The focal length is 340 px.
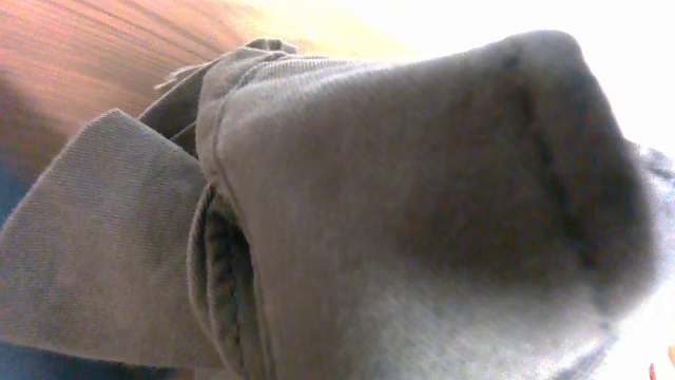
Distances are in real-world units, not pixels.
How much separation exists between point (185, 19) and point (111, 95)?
0.103 m

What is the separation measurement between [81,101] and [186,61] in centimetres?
9.1

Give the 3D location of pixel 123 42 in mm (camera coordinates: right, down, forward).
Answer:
(-179, -123, 280)

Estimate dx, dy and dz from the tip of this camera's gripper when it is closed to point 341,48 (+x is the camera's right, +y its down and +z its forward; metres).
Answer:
(0.002, -0.209, 0.325)

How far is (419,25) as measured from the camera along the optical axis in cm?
45.8

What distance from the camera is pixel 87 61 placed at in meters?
0.262

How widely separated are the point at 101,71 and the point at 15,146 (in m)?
0.081

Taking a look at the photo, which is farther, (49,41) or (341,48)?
(341,48)

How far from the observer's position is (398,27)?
460 millimetres

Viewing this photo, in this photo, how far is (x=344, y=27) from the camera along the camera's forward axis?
1.416 ft

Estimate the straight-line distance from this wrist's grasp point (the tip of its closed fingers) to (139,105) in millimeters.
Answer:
264

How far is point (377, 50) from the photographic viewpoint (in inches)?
18.01

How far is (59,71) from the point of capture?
0.823 ft

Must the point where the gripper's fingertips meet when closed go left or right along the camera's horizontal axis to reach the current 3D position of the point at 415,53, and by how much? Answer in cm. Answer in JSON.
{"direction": "right", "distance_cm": 11.1}

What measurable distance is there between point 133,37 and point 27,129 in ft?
0.359

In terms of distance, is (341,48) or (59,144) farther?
(341,48)

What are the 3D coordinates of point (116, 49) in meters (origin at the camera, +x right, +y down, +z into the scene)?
(-0.182, -0.116, 0.276)

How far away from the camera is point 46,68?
247 mm

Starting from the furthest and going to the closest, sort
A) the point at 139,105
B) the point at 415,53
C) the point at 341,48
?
1. the point at 415,53
2. the point at 341,48
3. the point at 139,105

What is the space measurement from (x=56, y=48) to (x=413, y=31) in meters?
0.392

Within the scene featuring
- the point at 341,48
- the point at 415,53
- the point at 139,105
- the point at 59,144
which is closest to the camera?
the point at 59,144

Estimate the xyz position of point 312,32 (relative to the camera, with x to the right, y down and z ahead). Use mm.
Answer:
(-32, -186, 400)

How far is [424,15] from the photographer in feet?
1.462

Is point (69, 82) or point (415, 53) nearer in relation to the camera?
point (69, 82)

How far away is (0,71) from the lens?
0.761 feet

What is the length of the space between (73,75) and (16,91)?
0.117 ft
